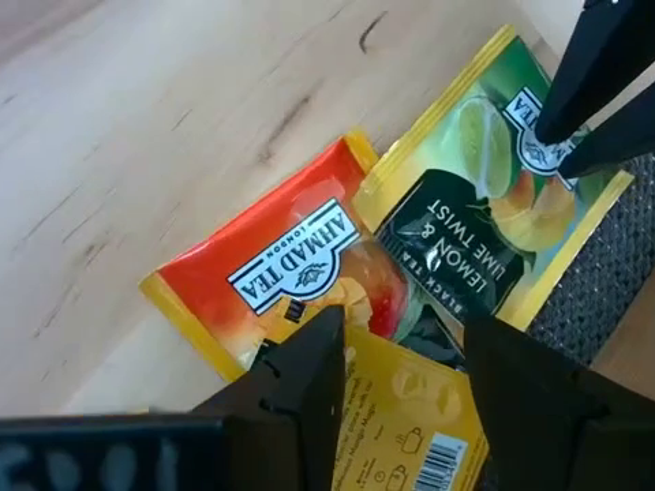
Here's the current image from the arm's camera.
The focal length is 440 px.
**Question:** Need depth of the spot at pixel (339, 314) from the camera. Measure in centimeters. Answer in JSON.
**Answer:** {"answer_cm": 10.1}

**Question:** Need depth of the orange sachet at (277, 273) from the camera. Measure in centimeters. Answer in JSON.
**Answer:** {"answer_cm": 10.8}

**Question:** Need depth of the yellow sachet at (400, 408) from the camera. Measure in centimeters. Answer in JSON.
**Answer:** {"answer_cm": 11.2}

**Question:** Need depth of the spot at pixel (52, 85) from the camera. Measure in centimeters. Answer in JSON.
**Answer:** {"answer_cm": 10.0}

